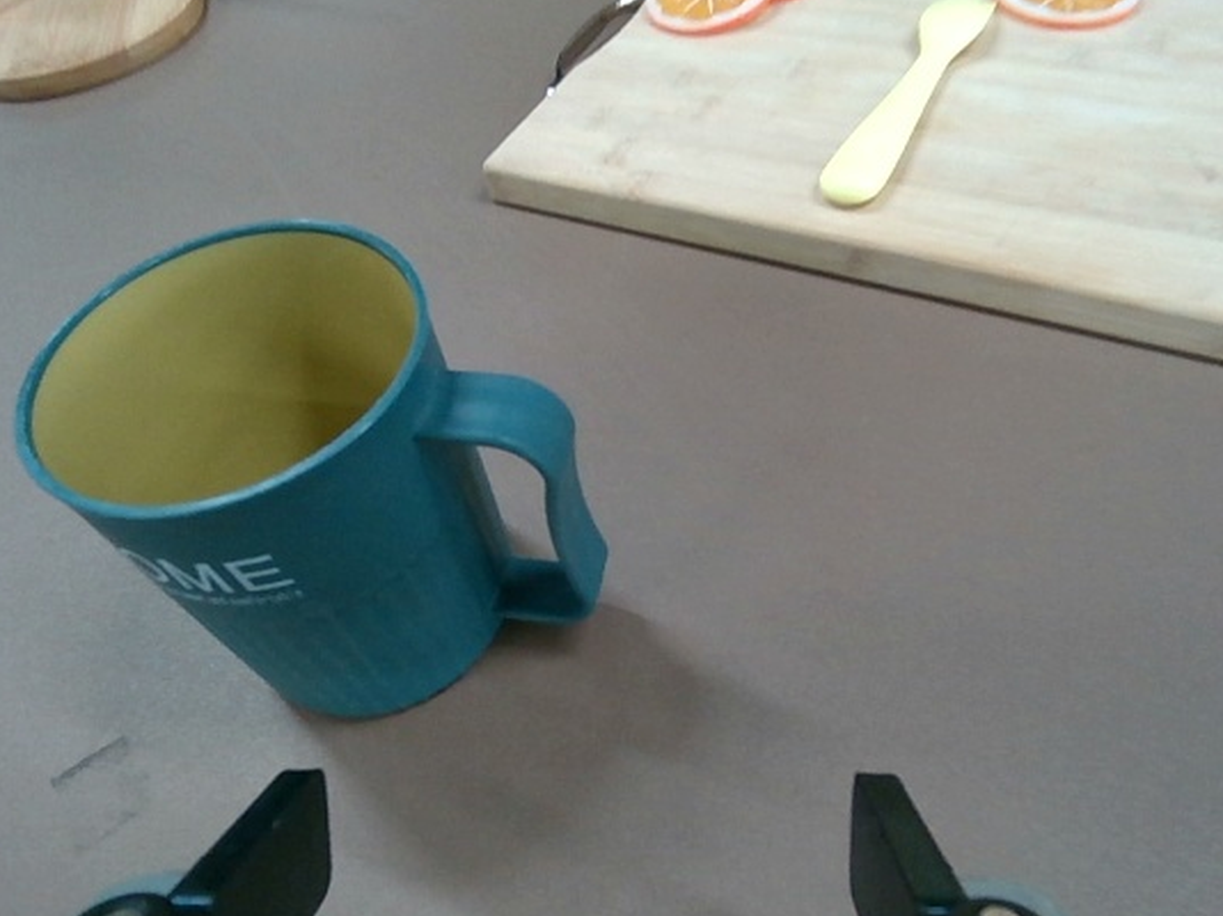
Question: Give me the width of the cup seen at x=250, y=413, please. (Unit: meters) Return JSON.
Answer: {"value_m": 0.076}

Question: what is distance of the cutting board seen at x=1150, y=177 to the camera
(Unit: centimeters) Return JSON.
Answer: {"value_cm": 30.2}

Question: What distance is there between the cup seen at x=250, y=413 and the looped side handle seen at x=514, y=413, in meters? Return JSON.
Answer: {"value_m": 0.096}

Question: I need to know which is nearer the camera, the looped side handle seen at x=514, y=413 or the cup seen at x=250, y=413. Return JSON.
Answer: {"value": "looped side handle"}

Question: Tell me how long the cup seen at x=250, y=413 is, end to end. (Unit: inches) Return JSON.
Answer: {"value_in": 4.7}

